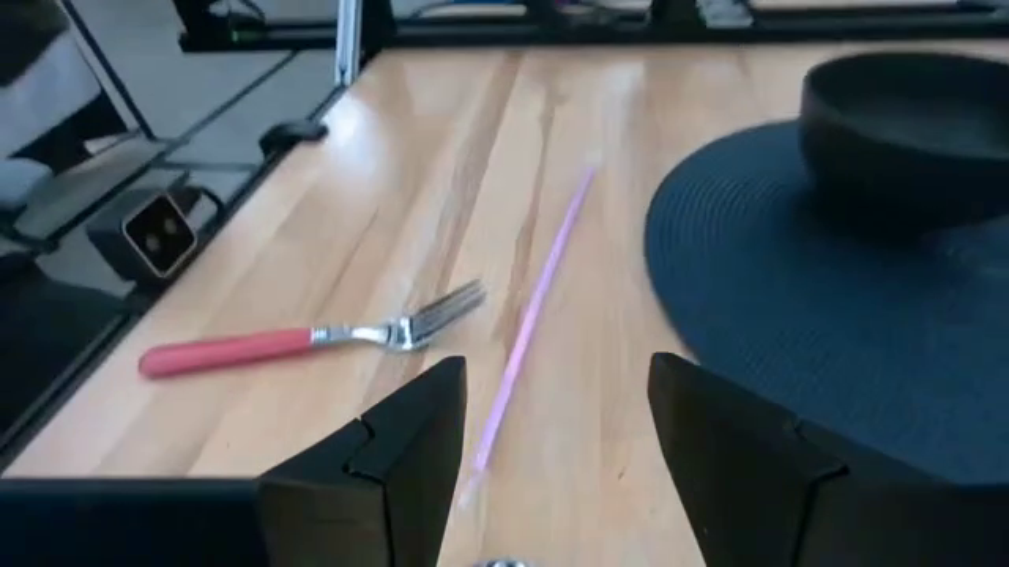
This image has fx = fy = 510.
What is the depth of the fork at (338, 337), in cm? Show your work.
Physical size ≈ 18.2 cm
Edge pixels: (151, 376), (473, 309)
Size in pixels = sqrt((473 - 151)^2 + (376 - 309)^2) = 329 px
Depth = focal length * physical size / size in pixels = 510 * 18.2 / 329 = 28.2 cm
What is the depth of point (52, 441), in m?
0.25
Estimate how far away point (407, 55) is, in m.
0.61
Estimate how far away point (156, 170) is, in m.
2.15
